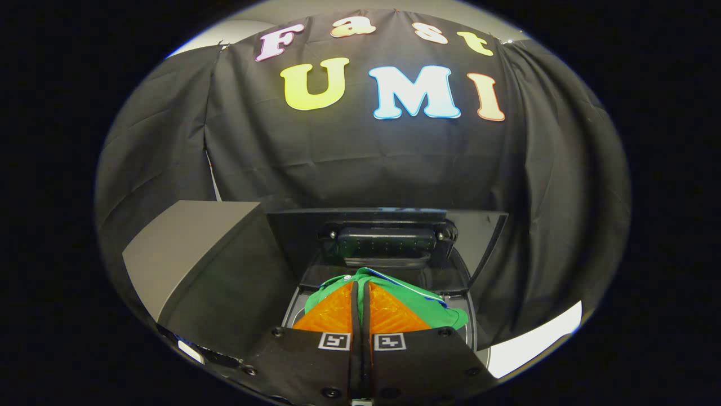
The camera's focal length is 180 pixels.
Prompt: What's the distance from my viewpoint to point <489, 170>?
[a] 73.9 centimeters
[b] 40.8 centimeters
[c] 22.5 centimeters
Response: [a]

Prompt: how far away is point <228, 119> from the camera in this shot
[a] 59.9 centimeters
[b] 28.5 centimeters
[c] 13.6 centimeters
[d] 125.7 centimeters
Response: [a]

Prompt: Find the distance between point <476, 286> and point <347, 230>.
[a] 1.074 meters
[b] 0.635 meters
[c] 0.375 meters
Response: [a]

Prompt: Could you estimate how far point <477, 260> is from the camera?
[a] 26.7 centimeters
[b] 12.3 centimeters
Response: [a]

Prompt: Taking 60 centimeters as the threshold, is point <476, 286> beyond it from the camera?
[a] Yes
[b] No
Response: [a]

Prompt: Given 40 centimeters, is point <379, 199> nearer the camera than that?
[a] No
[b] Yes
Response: [a]

